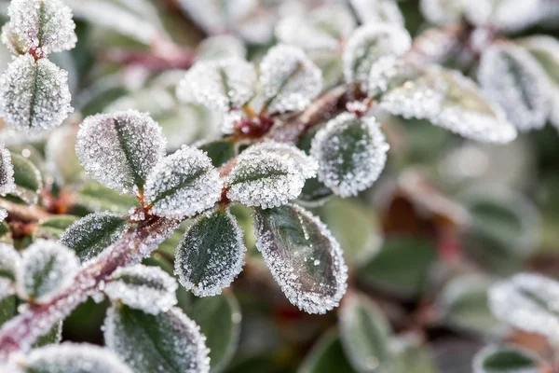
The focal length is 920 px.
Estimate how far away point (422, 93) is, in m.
0.144
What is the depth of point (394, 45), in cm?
15.1
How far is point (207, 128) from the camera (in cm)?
18.1
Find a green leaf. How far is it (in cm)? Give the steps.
Pixel: (301, 256)
Edges: (269, 209), (334, 306)
Apparent span = sqrt((334 - 269)^2 + (306 - 209)^2) = 117 px
Actual span: about 1.6 cm
Distance from the camera = focal length * actual span / apparent span = 920 * 1.6 / 117 = 12.6 cm
